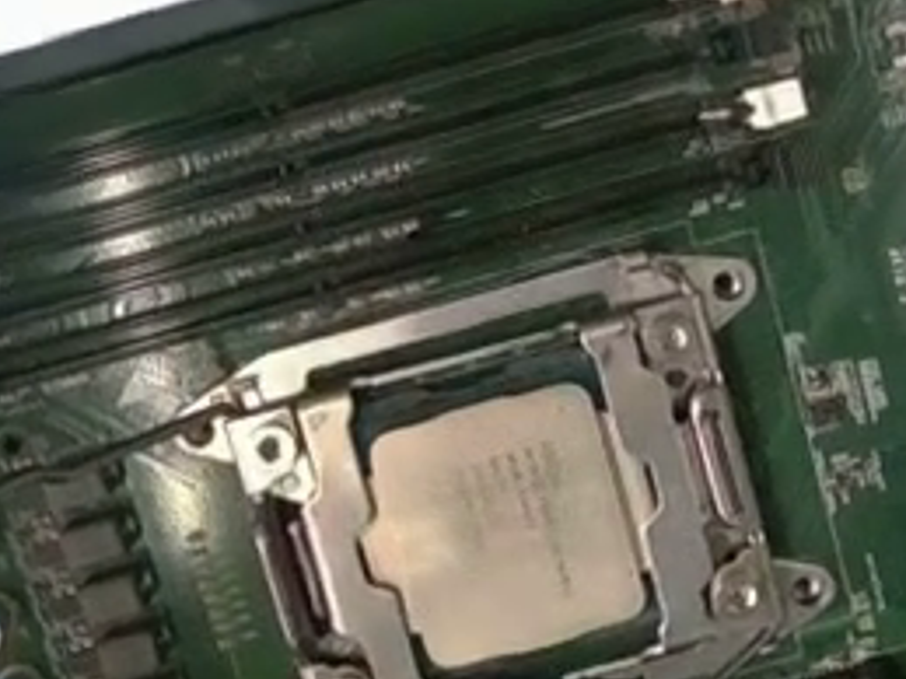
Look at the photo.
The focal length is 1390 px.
[request] check: width of the cpu near x=505, y=526 < 0.024 m?
[reply] No
[request] Let me know the depth of the cpu near x=505, y=526. Answer in a sentence.
[reply] From where the picture was taken, the cpu near x=505, y=526 is about 0.235 m away.
